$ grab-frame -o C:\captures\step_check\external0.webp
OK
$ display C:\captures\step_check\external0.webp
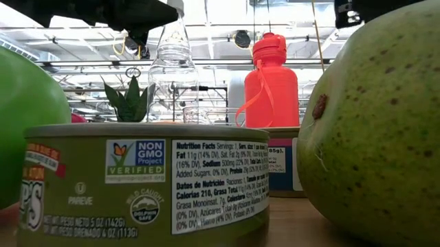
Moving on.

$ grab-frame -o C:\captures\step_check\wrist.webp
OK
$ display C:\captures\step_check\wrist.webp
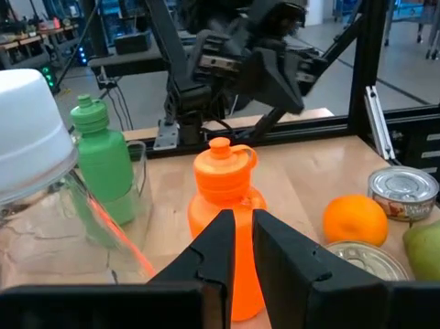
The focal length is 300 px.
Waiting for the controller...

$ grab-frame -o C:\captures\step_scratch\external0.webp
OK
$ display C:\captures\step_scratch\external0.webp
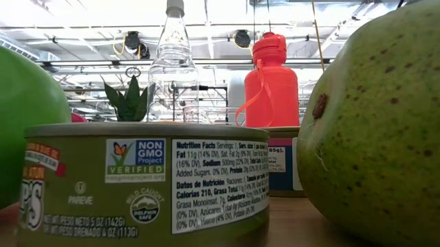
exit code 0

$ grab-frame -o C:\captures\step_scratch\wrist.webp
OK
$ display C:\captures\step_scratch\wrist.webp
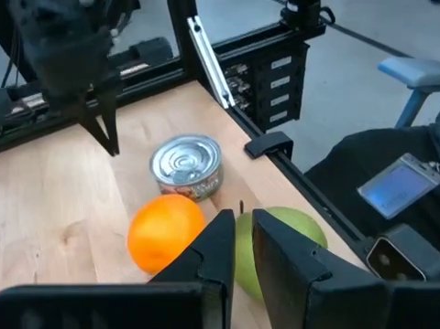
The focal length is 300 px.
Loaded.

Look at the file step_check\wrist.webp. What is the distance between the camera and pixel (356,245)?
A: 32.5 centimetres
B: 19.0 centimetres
A

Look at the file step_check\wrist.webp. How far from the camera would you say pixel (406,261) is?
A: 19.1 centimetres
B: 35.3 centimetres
B

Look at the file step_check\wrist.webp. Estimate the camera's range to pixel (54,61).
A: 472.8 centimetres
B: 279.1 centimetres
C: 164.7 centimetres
A

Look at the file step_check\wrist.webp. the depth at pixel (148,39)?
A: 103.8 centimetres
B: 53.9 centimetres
A

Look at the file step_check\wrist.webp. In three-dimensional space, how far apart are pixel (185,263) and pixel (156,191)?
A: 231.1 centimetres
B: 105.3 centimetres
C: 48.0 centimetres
C

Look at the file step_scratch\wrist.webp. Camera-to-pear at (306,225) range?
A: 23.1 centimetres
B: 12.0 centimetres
A

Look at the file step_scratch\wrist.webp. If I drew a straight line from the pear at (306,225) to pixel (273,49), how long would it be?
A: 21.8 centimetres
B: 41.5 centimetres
B

